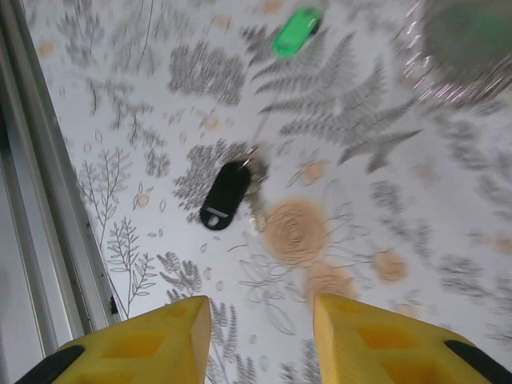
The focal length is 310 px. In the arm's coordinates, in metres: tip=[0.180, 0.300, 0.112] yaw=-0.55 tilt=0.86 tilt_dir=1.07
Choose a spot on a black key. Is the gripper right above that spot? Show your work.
Black key: at (226, 194)
Spot straight below the gripper: (271, 320)
Gap right in the image ~ -0.026 m
Gap up in the image ~ 0.075 m
Image right, in the arm's axes = (cos(yaw), sin(yaw)) = (cos(-0.55), sin(-0.55)) = (0.853, -0.523)
Image up, in the arm's axes = (-sin(yaw), cos(yaw)) = (0.523, 0.853)
Move = gap right * image right + gap up * image up = -0.026 * (0.853, -0.523) + 0.075 * (0.523, 0.853) = (0.017, 0.078) m
Goal = tip + move = (0.180, 0.300) + (0.017, 0.078) = (0.197, 0.378) m
Length of the move = sqrt(0.017**2 + 0.078**2) = 0.080 m
Lined up (within 0.02 m)? 0.080 >= 0.02, so no
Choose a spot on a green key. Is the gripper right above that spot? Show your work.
Green key: at (295, 32)
Spot straight below the gripper: (271, 320)
Gap right in the image ~ 0.026 m
Gap up in the image ~ 0.204 m
Image right, in the arm's axes = (cos(yaw), sin(yaw)) = (cos(-0.55), sin(-0.55)) = (0.853, -0.523)
Image up, in the arm's axes = (-sin(yaw), cos(yaw)) = (0.523, 0.853)
Move = gap right * image right + gap up * image up = 0.026 * (0.853, -0.523) + 0.204 * (0.523, 0.853) = (0.129, 0.160) m
Goal = tip + move = (0.180, 0.300) + (0.129, 0.160) = (0.309, 0.460) m
Length of the move = sqrt(0.129**2 + 0.160**2) = 0.206 m
Lined up (within 0.02 m)? 0.206 >= 0.02, so no
